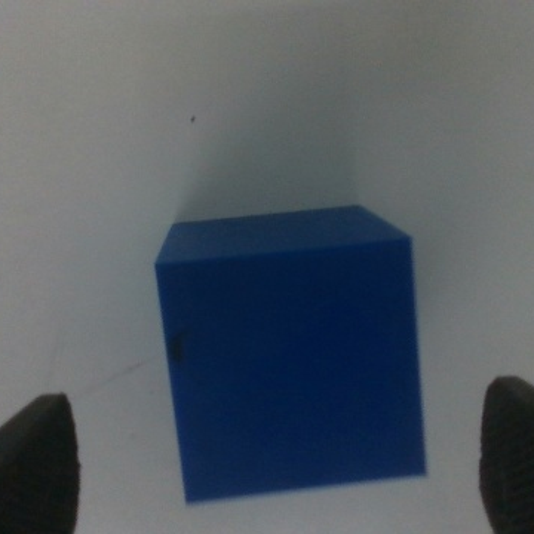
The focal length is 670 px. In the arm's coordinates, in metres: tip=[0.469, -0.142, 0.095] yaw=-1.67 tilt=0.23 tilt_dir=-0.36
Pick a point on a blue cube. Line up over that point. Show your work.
Blue cube: at (292, 349)
Going straight down, the gripper lands at: (285, 401)
Error right in the image ≈ 0.002 m
Error up in the image ≈ 0.010 m
Image right, in the arm's axes = (cos(yaw), sin(yaw)) = (cos(-1.67), sin(-1.67)) = (-0.099, -0.995)
Image up, in the arm's axes = (-sin(yaw), cos(yaw)) = (0.995, -0.099)
Move = error right * image right + error up * image up = 0.002 * (-0.099, -0.995) + 0.010 * (0.995, -0.099) = (0.010, -0.003) m
Target = tip + move = (0.469, -0.142) + (0.010, -0.003) = (0.479, -0.145) m
Distance to move = sqrt(0.010^2 + (-0.003)^2) = 0.010 m
Lined up before the move (within 0.02 m)? 0.010 < 0.02, so yes
